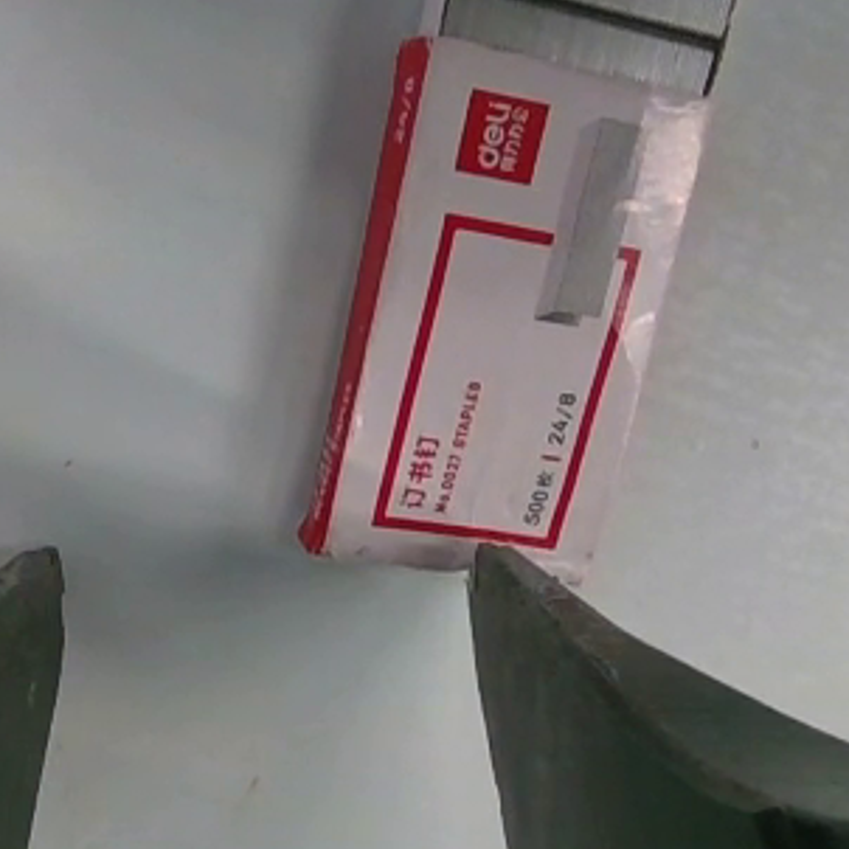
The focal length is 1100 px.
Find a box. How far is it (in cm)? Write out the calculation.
Position in the image: (535, 181)
Edges: (454, 567), (557, 68)
Apparent size = √((557 - 454)² + (567 - 68)²) = 510 px
Actual size ≈ 6.6 cm
Distance from the camera = focal length × actual size / apparent size = 1100 × 6.6 / 510 = 14.2 cm
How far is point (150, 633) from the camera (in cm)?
15.6
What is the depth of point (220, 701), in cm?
16.0
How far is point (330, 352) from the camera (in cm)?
15.0
